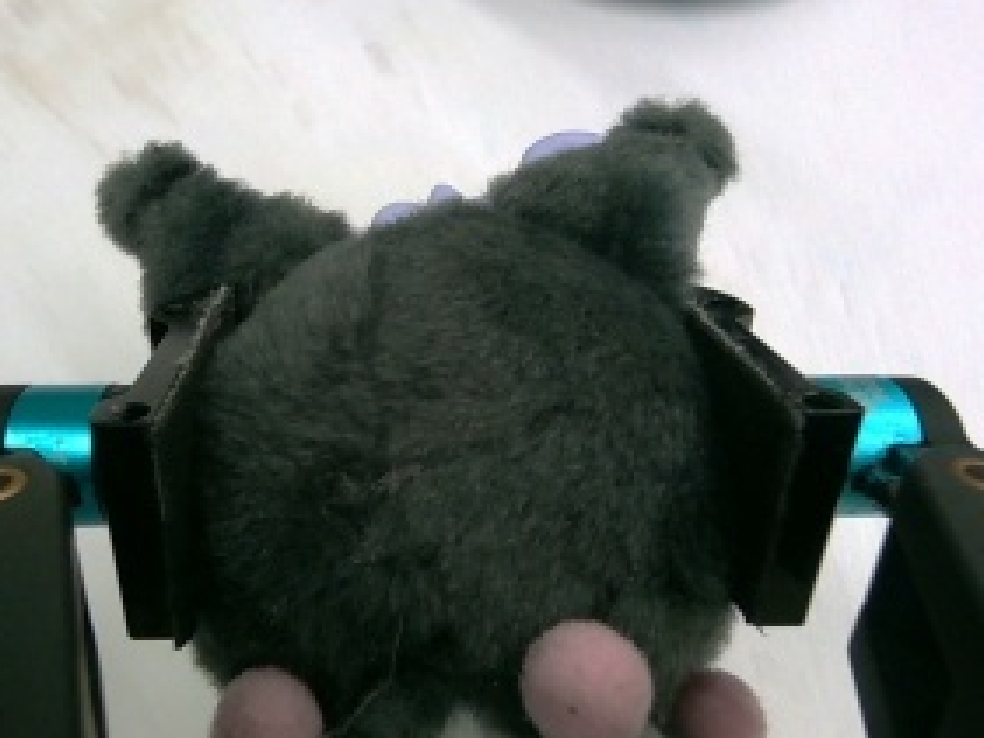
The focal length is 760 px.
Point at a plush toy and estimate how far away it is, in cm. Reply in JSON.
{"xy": [467, 512], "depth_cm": 7.7}
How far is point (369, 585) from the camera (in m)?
0.077
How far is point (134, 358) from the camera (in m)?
0.206
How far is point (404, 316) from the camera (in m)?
0.087
